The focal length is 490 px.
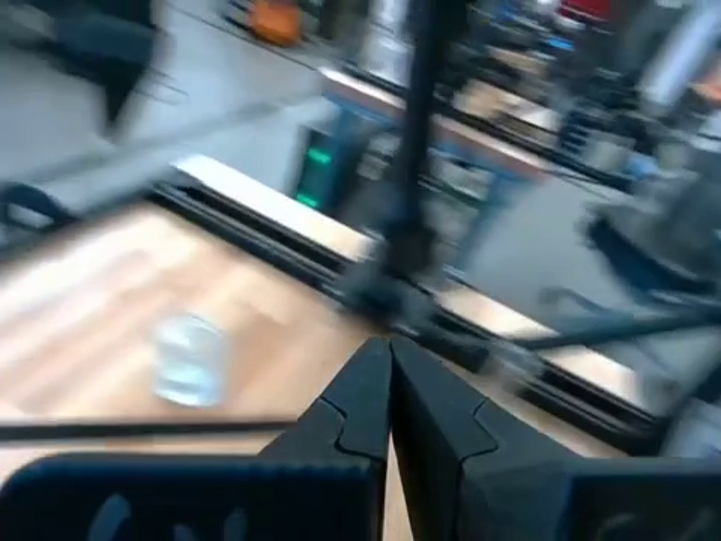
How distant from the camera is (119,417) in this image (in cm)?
42.0

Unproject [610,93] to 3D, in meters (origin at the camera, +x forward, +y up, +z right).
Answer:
(2.169, 0.781, 1.105)

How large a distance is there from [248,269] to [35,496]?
624mm

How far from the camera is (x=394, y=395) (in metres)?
0.084

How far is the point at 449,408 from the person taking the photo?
0.233 ft

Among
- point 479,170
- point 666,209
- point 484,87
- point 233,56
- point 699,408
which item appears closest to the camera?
point 699,408

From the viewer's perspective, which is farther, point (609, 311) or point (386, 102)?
point (609, 311)

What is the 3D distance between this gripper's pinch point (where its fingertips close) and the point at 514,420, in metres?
0.044

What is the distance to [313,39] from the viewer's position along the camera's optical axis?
18.246 ft

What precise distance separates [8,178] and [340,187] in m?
1.472

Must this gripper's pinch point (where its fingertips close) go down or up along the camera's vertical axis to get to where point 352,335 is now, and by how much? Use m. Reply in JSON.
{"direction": "down", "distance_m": 0.061}

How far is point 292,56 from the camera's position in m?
5.267

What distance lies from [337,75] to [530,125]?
71.1 centimetres

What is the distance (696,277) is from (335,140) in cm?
153.1

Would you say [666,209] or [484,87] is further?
[666,209]

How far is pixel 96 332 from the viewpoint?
1.592 feet

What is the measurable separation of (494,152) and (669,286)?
1.035 metres

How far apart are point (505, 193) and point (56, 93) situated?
2.785 meters

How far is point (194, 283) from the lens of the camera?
589 millimetres

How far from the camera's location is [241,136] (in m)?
3.248

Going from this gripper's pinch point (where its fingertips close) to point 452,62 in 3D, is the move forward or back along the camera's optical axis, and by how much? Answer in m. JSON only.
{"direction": "forward", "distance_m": 0.338}

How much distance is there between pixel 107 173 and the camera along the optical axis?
2372 millimetres

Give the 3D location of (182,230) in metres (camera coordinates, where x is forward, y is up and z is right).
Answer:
(0.670, 0.055, -0.247)

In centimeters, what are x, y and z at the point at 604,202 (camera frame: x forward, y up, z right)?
(238.4, 33.2, 118.4)

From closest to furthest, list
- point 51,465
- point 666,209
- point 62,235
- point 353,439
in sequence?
1. point 51,465
2. point 353,439
3. point 62,235
4. point 666,209

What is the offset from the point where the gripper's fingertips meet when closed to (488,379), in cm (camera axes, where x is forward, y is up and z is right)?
(36.7, -8.6, 11.8)

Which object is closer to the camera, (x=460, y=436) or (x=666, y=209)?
(x=460, y=436)
